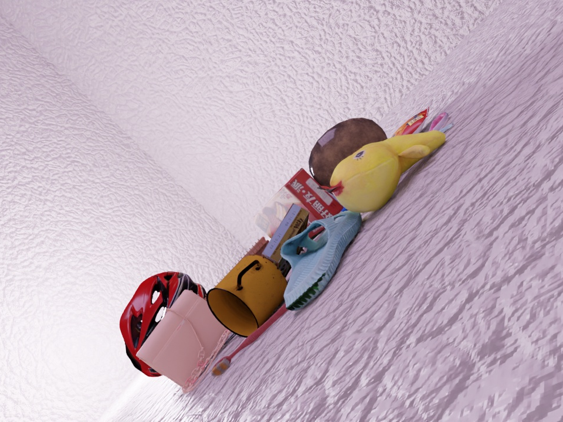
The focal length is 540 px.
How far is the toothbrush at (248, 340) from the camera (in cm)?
80.0
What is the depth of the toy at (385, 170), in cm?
82.7
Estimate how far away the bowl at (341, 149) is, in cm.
102.1
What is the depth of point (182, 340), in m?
0.91
